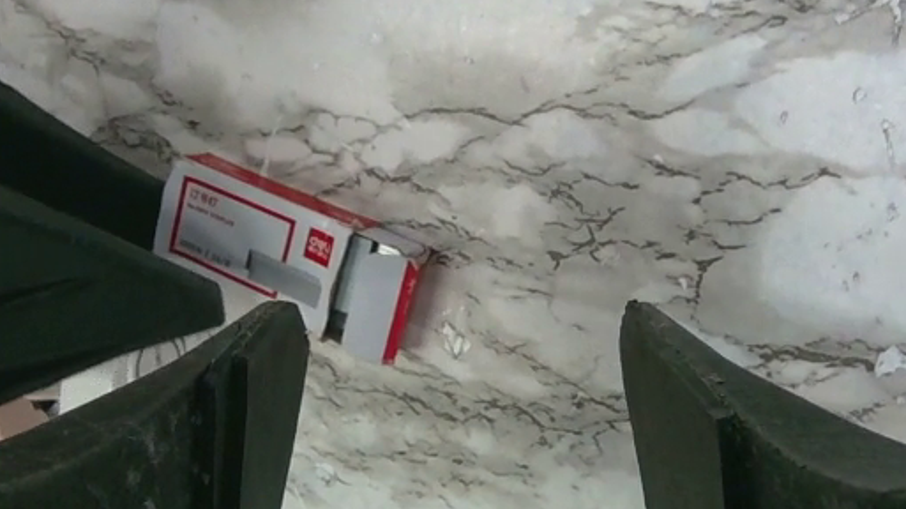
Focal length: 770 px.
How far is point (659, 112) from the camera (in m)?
0.212
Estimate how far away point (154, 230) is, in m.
0.250
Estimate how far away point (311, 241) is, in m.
0.235
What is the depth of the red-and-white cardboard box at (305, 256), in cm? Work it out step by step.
Real size: about 8.9 cm
Opposite edges: (167, 185), (408, 310)
Size in the image = sqrt((408 - 167)^2 + (310 - 185)^2) = 271 px
Distance from the camera = focal length * real size / size in the image = 770 * 8.9 / 271 = 25.3 cm
